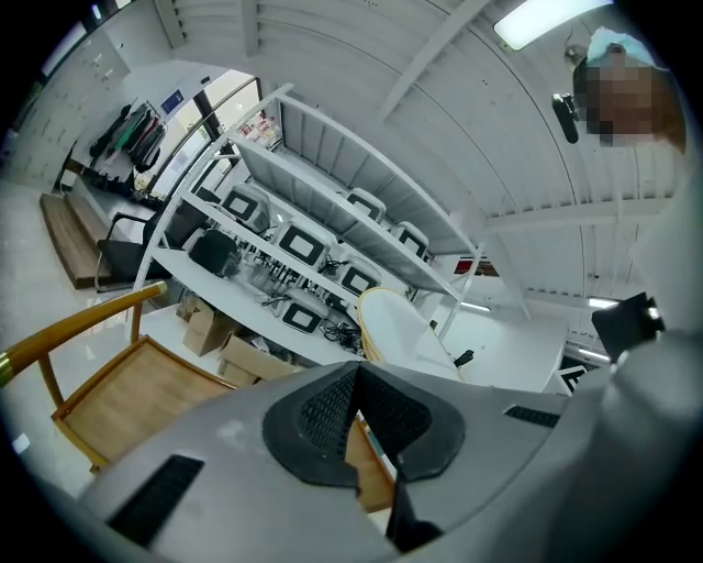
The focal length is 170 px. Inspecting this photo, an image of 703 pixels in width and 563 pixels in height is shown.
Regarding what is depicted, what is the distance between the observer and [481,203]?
70.78 inches

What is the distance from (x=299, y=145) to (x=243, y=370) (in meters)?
1.72

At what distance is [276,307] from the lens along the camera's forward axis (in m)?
1.01

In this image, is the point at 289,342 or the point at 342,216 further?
the point at 342,216

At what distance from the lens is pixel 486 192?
63.53 inches

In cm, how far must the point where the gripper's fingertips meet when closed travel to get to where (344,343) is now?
126.4

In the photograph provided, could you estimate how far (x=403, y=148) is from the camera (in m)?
1.53

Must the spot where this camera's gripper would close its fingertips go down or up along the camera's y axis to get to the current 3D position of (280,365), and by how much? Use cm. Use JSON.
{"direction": "down", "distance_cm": 43.3}

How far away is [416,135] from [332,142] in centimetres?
118.5

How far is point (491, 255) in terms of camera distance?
212.2 centimetres

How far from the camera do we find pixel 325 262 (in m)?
1.12

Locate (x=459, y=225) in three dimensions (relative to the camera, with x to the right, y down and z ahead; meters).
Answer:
(1.254, -0.674, 1.768)

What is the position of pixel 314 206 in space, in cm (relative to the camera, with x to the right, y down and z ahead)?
(-30.2, -55.7, 114.7)

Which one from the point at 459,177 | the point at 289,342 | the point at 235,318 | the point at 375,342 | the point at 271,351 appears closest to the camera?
the point at 375,342

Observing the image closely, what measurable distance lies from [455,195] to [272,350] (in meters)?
2.50

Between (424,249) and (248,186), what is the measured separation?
130.9 centimetres

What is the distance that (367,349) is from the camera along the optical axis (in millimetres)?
213

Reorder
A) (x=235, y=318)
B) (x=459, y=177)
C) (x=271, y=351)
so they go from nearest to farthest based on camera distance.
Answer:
(x=235, y=318)
(x=271, y=351)
(x=459, y=177)

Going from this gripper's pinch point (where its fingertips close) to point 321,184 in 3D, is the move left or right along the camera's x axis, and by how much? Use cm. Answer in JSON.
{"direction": "left", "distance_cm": 19.5}

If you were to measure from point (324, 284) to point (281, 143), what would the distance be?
1.42 metres

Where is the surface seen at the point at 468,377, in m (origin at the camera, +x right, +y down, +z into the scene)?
(3.065, 2.617, 3.654)

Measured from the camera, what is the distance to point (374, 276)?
3.813ft

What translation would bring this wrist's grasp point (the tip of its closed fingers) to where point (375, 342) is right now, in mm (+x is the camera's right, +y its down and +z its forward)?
(17, 25, 96)

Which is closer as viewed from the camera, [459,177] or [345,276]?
[345,276]

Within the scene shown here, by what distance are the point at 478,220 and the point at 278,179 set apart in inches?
93.00

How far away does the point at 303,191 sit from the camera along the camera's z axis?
1006 mm
